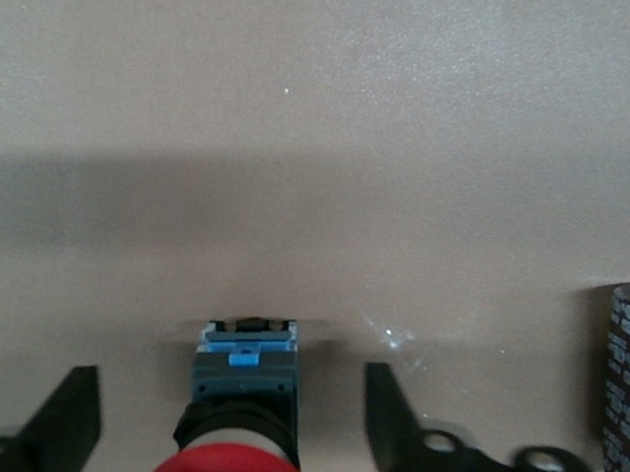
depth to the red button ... 10.9 cm
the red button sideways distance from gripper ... right by 0.4 cm
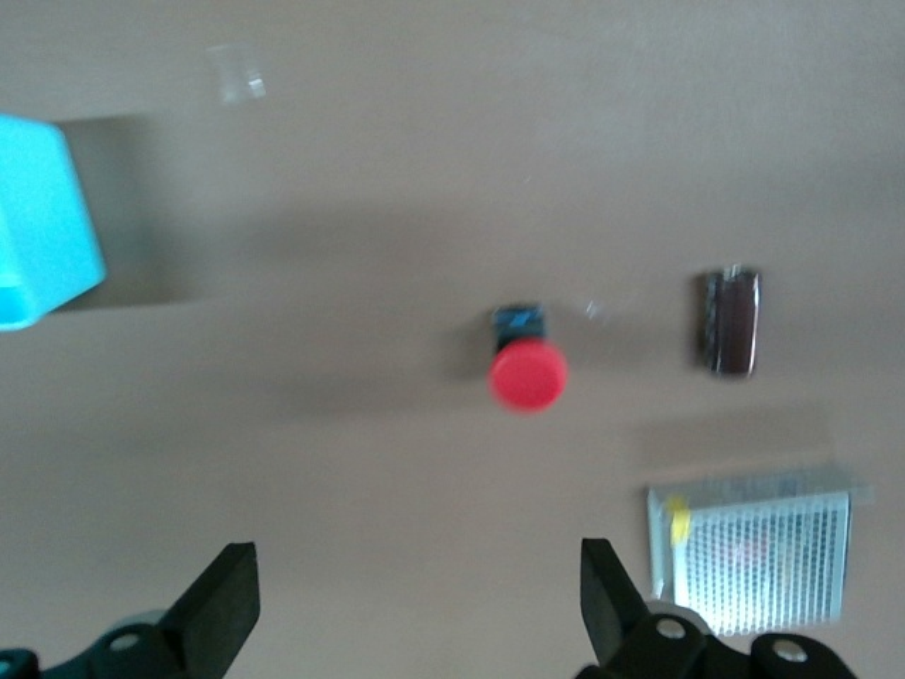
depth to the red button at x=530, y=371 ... 27.9 cm
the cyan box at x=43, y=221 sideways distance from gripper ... left by 21.4 cm
